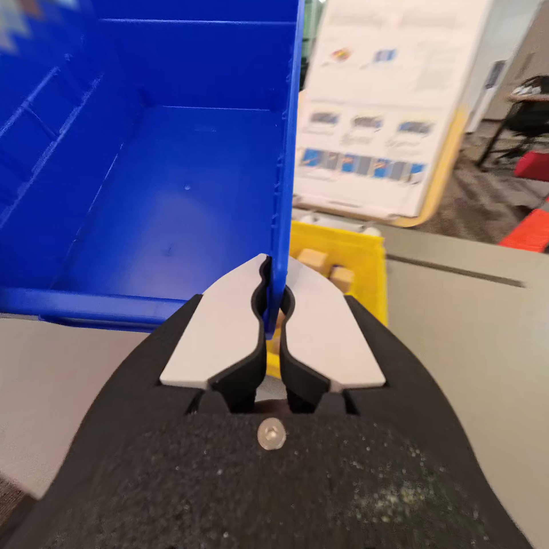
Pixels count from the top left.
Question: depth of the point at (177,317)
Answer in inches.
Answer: It's 3.3 inches away.

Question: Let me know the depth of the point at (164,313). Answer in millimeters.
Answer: Close to 128 millimeters.

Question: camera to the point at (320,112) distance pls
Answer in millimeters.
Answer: Looks like 481 millimeters.

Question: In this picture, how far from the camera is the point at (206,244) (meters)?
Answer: Roughly 0.212 meters.

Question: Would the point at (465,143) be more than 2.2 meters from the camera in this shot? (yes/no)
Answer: yes

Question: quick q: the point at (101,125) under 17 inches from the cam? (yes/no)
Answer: yes

